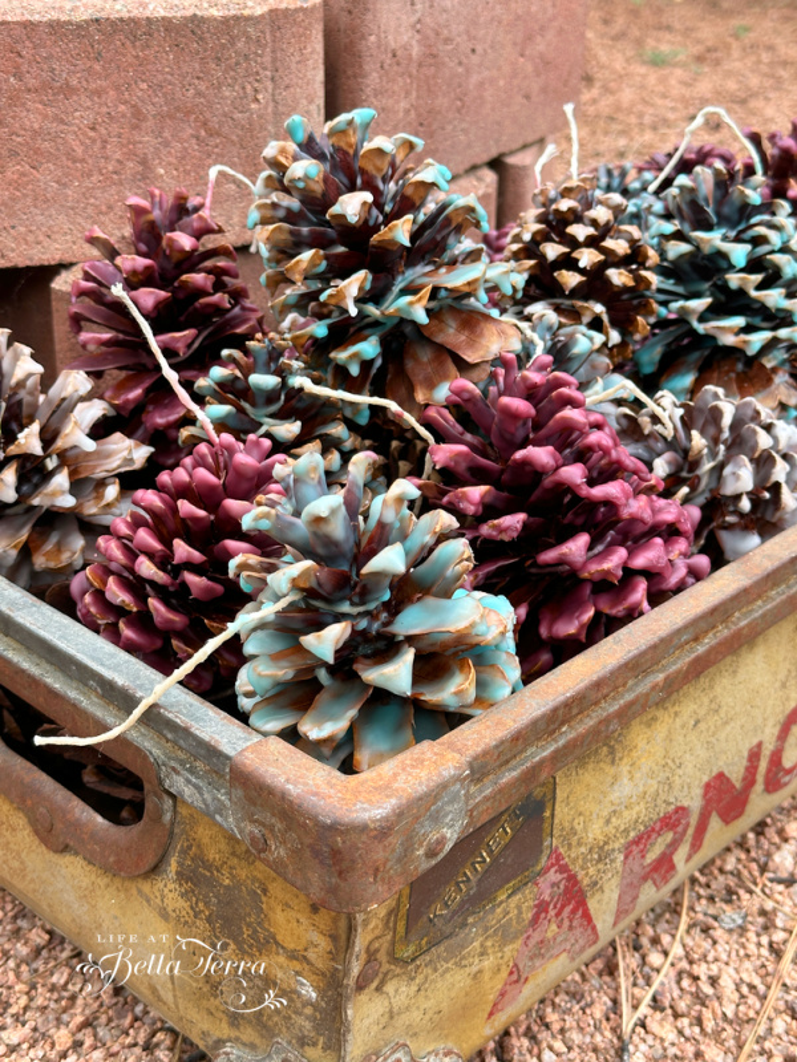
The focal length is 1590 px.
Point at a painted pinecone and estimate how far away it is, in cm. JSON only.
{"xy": [555, 509], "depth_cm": 45.9}
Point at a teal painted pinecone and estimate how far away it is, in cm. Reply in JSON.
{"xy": [365, 621], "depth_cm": 40.6}
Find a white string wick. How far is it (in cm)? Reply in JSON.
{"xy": [179, 673], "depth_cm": 38.9}
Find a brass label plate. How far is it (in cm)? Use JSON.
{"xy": [476, 874], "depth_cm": 42.2}
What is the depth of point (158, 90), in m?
0.586
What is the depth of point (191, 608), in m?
0.447
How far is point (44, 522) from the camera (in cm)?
50.1
